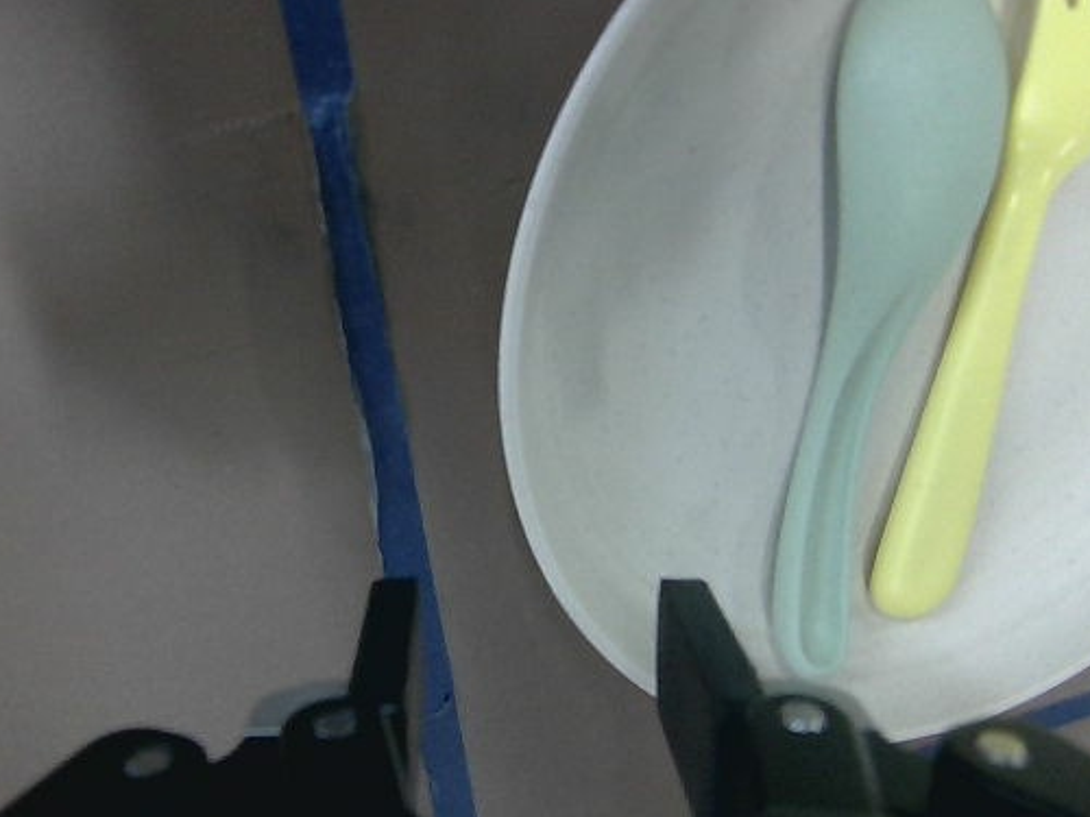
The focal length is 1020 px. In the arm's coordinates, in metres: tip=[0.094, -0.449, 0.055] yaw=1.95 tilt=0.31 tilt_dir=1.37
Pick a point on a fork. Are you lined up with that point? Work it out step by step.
Fork: at (1075, 88)
Going straight down, the gripper lands at: (456, 477)
Offset right in the picture ≈ 0.119 m
Offset up in the picture ≈ 0.075 m
Picture right, in the arm's axes = (cos(yaw), sin(yaw)) = (cos(1.95), sin(1.95)) = (-0.370, 0.929)
Picture up, in the arm's axes = (-sin(yaw), cos(yaw)) = (-0.929, -0.370)
Move = offset right × picture right + offset up × picture up = 0.119 × (-0.370, 0.929) + 0.075 × (-0.929, -0.370) = (-0.114, 0.083) m
New position = tip + move = (0.094, -0.449) + (-0.114, 0.083) = (-0.020, -0.366) m
Length of the move = √((-0.114)² + 0.083²) = 0.141 m
Lined up (within 0.02 m)? 0.141 ≥ 0.02, so no
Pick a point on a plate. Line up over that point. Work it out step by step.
Plate: at (663, 306)
Going straight down, the gripper lands at: (456, 477)
Offset right in the picture ≈ 0.045 m
Offset up in the picture ≈ 0.033 m
Picture right, in the arm's axes = (cos(yaw), sin(yaw)) = (cos(1.95), sin(1.95)) = (-0.370, 0.929)
Picture up, in the arm's axes = (-sin(yaw), cos(yaw)) = (-0.929, -0.370)
Move = offset right × picture right + offset up × picture up = 0.045 × (-0.370, 0.929) + 0.033 × (-0.929, -0.370) = (-0.047, 0.030) m
New position = tip + move = (0.094, -0.449) + (-0.047, 0.030) = (0.047, -0.419) m
Length of the move = √((-0.047)² + 0.030²) = 0.056 m
Lined up already (within 0.02 m)? 0.056 ≥ 0.02, so no
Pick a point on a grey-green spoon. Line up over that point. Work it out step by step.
Grey-green spoon: at (921, 77)
Going straight down, the gripper lands at: (456, 477)
Offset right in the picture ≈ 0.088 m
Offset up in the picture ≈ 0.078 m
Picture right, in the arm's axes = (cos(yaw), sin(yaw)) = (cos(1.95), sin(1.95)) = (-0.370, 0.929)
Picture up, in the arm's axes = (-sin(yaw), cos(yaw)) = (-0.929, -0.370)
Move = offset right × picture right + offset up × picture up = 0.088 × (-0.370, 0.929) + 0.078 × (-0.929, -0.370) = (-0.105, 0.053) m
New position = tip + move = (0.094, -0.449) + (-0.105, 0.053) = (-0.011, -0.396) m
Length of the move = √((-0.105)² + 0.053²) = 0.118 m
Lined up already (within 0.02 m)? 0.118 ≥ 0.02, so no
